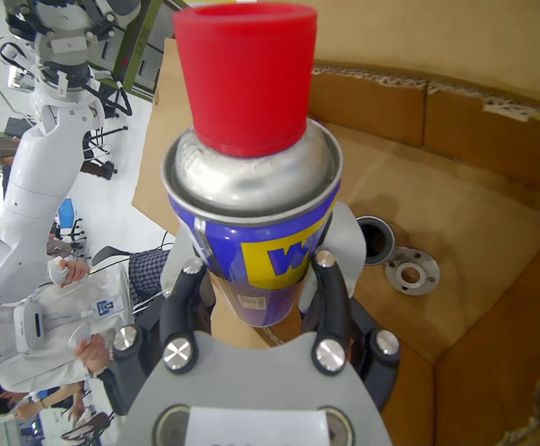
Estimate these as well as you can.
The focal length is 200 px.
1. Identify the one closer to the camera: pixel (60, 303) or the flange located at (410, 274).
Comparing pixel (60, 303) with the flange located at (410, 274), the nearer to the camera is the flange located at (410, 274).
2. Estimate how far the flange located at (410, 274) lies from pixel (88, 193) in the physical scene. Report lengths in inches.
The vector from pixel (88, 193) to the flange located at (410, 274) has a length of 162.7 inches.
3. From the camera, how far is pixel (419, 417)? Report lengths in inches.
Along the camera's viewing axis, pixel (419, 417) is 6.2 inches out.
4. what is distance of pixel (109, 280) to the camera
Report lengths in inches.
Pixel (109, 280) is at a depth of 31.2 inches.
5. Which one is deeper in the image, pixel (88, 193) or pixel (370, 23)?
As for pixel (370, 23) and pixel (88, 193), the farther away is pixel (88, 193).
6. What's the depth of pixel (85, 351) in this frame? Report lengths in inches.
The image puts pixel (85, 351) at a depth of 25.7 inches.
